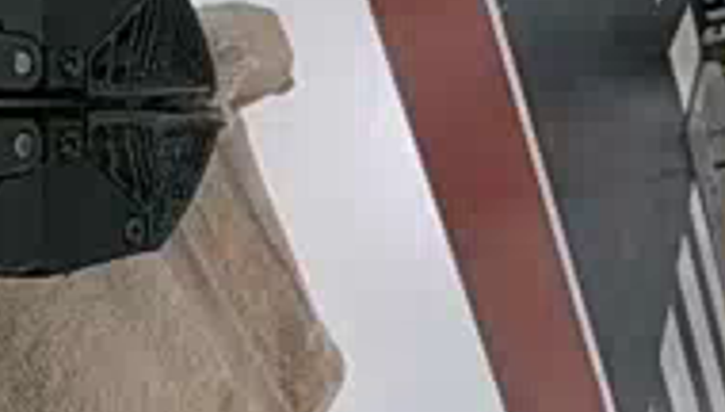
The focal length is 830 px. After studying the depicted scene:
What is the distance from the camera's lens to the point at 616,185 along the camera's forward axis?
4.18 m

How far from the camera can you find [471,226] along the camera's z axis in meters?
2.59

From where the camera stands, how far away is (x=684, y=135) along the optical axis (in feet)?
20.29

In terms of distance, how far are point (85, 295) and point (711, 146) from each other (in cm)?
686.7

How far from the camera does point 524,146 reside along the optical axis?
3.10m

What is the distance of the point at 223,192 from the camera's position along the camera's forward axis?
34.6 cm

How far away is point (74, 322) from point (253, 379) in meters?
0.09

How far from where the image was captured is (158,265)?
31.0 centimetres

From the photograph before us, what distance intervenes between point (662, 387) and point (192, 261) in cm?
445.2

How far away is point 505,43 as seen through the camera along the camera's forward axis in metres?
3.11

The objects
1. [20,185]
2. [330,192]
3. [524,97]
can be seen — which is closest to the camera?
[20,185]

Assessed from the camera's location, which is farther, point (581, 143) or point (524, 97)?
point (581, 143)

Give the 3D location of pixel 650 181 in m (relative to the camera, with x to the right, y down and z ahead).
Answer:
(1.768, -0.143, 4.895)

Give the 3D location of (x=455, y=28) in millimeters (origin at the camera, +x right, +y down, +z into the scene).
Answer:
(315, -593, 2710)

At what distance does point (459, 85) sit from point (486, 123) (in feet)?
0.70

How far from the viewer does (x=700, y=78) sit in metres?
7.20

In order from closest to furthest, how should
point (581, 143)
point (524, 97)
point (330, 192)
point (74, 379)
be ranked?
point (74, 379), point (330, 192), point (524, 97), point (581, 143)

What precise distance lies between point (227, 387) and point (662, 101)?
5.79 meters

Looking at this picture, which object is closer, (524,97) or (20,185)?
(20,185)

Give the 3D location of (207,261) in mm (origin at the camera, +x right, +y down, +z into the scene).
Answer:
(-57, 20, 333)

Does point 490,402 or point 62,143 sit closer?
point 62,143

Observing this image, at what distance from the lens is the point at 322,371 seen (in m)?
0.38

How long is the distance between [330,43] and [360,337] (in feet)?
0.50
